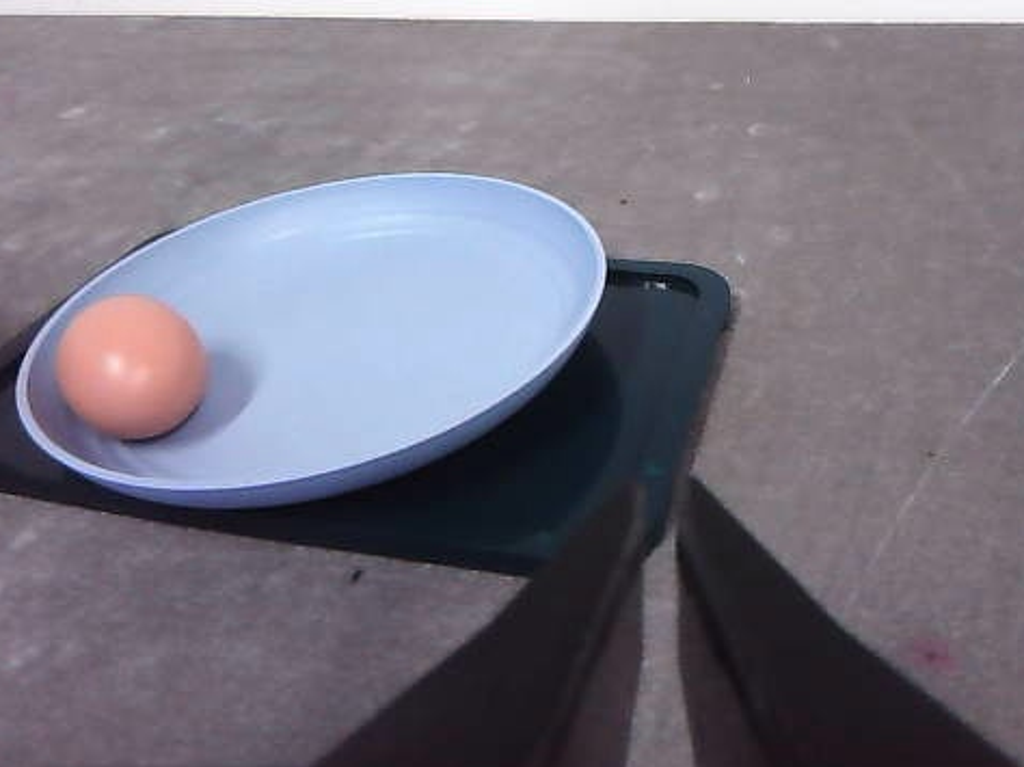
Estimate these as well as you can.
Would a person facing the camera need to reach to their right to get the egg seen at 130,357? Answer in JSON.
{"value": "yes"}
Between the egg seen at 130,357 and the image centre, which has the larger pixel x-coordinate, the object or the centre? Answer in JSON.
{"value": "the centre"}
